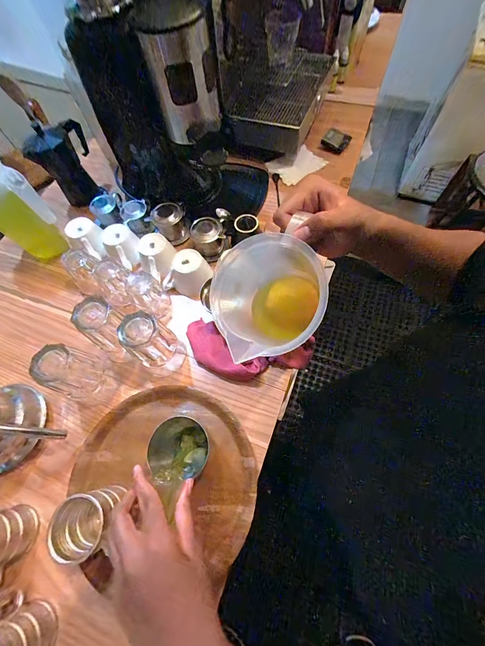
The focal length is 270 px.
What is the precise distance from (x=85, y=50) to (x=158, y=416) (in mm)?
650

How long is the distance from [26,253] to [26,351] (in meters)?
0.261

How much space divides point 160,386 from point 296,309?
279 millimetres

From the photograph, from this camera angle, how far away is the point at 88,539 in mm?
389

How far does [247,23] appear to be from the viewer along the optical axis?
571 mm

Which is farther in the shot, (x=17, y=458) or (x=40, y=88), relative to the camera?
(x=40, y=88)

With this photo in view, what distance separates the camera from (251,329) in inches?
16.69

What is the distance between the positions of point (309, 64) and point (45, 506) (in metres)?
1.104

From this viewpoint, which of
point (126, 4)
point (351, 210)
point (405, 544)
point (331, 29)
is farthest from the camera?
point (331, 29)

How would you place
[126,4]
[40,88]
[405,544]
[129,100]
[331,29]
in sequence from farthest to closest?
[331,29], [40,88], [129,100], [126,4], [405,544]

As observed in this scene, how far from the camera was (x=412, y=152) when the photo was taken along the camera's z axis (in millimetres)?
1388

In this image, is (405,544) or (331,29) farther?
(331,29)

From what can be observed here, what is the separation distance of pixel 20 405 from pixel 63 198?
0.571 metres

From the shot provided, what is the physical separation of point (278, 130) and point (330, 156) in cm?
19.9

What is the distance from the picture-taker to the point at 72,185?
0.686m

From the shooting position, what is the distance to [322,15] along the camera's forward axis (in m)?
0.686

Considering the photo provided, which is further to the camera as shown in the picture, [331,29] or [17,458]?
[331,29]

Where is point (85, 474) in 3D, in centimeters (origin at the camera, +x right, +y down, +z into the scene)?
(-25.5, 24.7, 43.4)

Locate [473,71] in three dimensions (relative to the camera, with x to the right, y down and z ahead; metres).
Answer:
(0.945, -1.034, 1.095)

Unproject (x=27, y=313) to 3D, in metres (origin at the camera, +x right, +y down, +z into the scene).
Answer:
(-0.476, -0.021, 0.591)

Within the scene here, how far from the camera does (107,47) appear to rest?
0.456 metres

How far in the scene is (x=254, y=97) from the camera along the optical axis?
69.5cm

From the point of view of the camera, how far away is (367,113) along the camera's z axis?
0.786m
